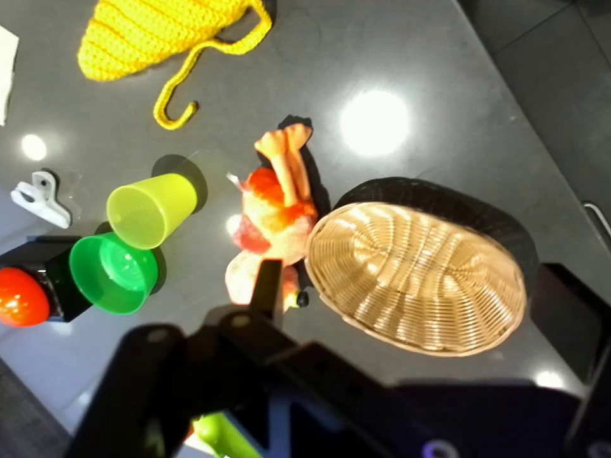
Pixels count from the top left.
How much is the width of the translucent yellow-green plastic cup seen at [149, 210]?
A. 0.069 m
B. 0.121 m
A. 0.069 m
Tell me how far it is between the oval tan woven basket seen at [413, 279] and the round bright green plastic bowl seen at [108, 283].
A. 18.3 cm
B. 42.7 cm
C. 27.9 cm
B. 42.7 cm
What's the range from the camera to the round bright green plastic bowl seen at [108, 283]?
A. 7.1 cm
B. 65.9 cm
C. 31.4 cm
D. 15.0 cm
B. 65.9 cm
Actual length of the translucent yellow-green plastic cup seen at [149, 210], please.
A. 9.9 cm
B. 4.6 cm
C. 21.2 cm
A. 9.9 cm
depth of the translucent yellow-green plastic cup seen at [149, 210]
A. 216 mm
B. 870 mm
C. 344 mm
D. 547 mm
D. 547 mm
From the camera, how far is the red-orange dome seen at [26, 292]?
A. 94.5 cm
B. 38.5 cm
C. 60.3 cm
C. 60.3 cm
